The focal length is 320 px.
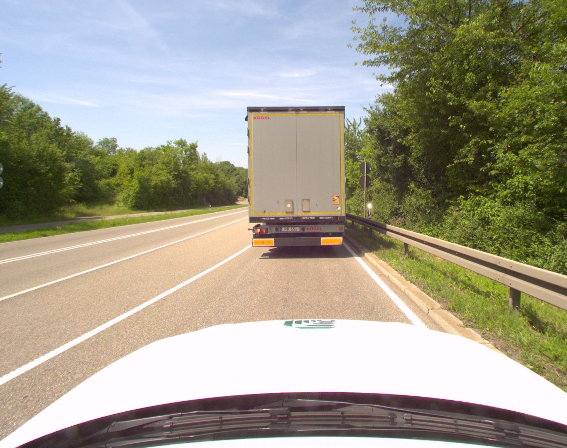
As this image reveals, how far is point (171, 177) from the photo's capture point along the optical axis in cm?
5153

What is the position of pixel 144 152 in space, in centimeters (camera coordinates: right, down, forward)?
(-3261, -1684, 7639)

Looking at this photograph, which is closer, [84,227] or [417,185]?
[417,185]

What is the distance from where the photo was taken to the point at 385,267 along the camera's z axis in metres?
6.64

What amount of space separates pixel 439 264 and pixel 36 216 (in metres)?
30.0

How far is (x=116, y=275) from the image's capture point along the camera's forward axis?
7009mm

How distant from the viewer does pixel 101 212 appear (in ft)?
127

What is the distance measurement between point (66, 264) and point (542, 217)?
11.0 meters

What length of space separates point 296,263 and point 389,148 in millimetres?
9475

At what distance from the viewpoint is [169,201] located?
171 ft

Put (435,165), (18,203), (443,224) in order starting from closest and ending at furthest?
1. (443,224)
2. (435,165)
3. (18,203)

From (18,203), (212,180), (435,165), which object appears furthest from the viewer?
(212,180)

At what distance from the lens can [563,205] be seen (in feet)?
19.4

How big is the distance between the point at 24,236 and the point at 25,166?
1481 centimetres

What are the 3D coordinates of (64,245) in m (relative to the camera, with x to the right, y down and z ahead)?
(-7.93, 0.72, 12.27)

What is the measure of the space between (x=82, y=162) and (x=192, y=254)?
43208 millimetres

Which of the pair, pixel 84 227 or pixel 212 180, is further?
pixel 212 180

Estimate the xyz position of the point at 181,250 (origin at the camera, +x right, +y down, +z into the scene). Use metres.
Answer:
(-3.12, 0.79, 10.18)

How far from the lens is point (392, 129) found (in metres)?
13.8

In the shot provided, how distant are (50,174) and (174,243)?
22563 mm

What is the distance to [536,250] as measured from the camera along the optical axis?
5652 mm

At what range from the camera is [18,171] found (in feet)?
83.8

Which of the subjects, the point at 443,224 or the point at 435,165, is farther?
the point at 435,165
